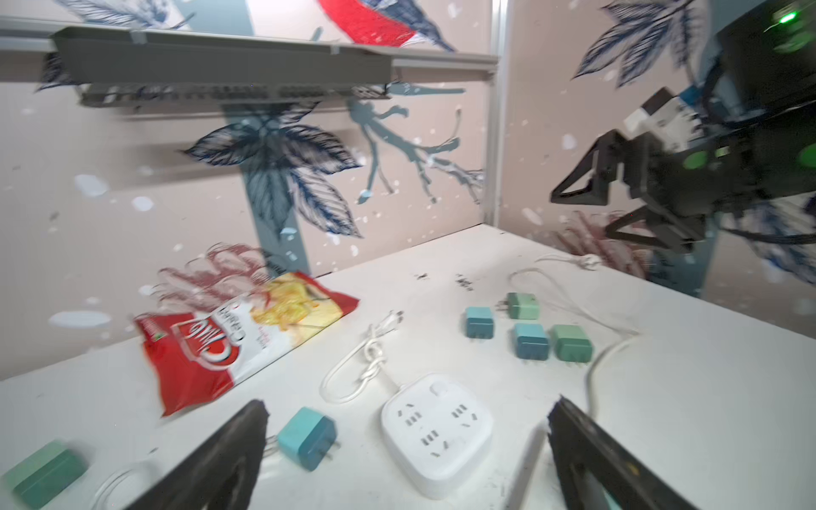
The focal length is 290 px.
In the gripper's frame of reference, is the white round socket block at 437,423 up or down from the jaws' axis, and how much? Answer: Down by 19 centimeters.
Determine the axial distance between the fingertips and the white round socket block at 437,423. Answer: 12 centimeters.
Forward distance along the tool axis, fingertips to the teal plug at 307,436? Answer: 12 centimeters.
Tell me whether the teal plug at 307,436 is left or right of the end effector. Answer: Left.
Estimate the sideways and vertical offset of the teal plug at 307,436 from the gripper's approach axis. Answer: Left by 10 centimeters, down by 20 centimeters.
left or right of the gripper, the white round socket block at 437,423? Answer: Right.
